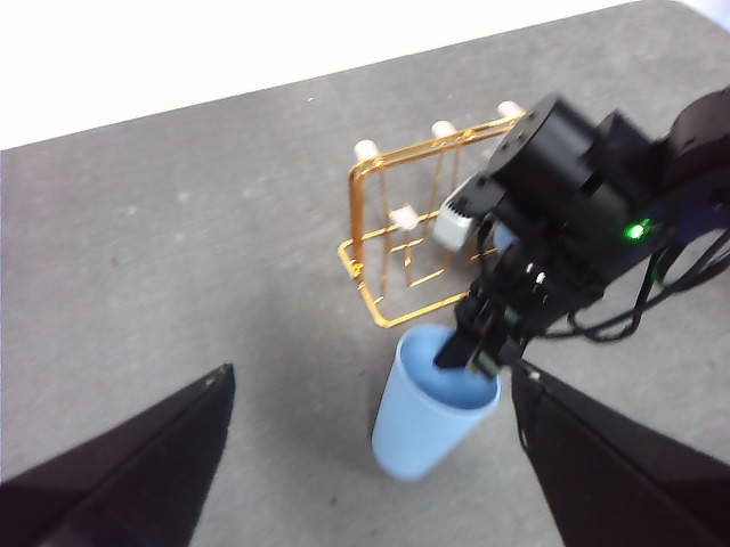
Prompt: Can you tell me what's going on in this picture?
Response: A black robot arm has its gripper at the rim of a light blue cup, next to a gold wire rack with white tips on a dark grey surface.

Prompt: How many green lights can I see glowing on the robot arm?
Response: Just one.

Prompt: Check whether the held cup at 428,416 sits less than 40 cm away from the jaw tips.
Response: Yes.

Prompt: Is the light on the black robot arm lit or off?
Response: The light is lit, glowing green.

